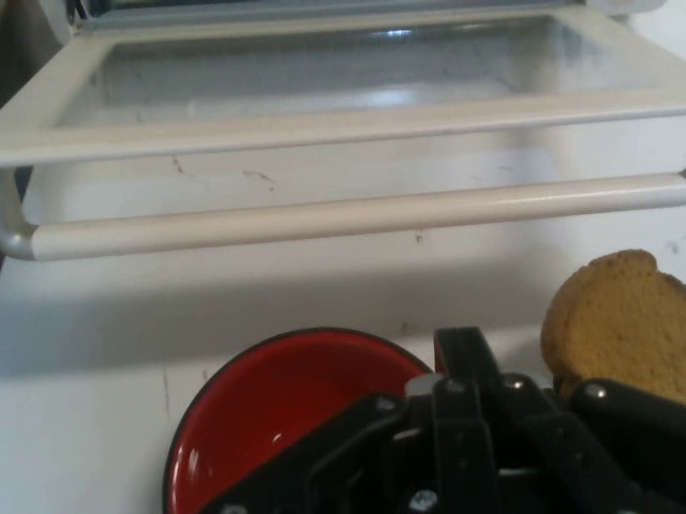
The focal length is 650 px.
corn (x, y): not visible
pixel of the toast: (616, 322)
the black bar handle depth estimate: not in frame
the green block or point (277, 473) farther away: no green block in this image
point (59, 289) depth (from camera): 18 inches
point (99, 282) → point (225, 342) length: 4 inches
